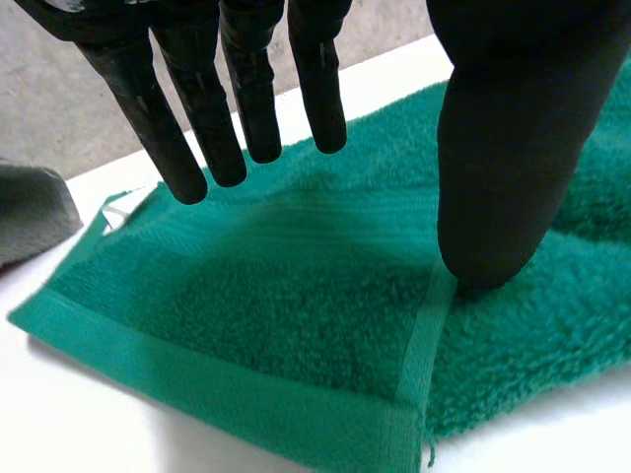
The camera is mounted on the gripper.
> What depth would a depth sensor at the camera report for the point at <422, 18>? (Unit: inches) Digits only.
31.9
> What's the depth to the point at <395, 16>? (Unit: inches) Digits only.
30.4
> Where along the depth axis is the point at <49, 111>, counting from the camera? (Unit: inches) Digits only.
20.1
